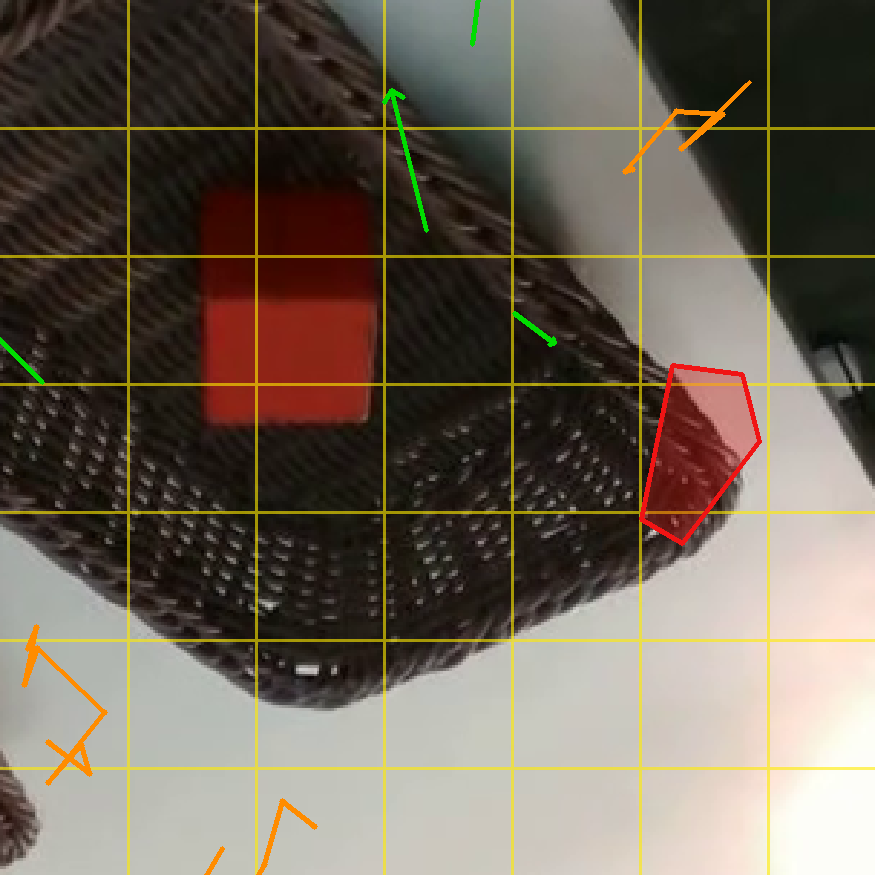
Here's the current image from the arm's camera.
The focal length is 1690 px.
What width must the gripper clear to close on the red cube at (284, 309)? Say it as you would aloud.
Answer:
forty-eight millimetres
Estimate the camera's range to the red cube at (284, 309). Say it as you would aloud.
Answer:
four hundred sixty-six millimetres
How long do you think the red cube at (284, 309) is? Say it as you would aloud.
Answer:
sixty-nine millimetres
